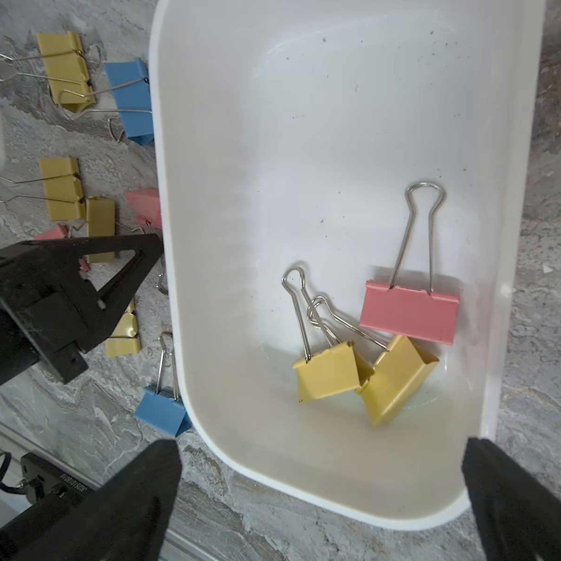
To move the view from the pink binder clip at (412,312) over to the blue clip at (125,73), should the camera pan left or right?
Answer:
left
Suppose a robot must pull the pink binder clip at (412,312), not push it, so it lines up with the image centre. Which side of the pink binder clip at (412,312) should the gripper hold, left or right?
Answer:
left
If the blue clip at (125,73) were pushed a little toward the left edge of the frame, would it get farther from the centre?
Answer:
yes
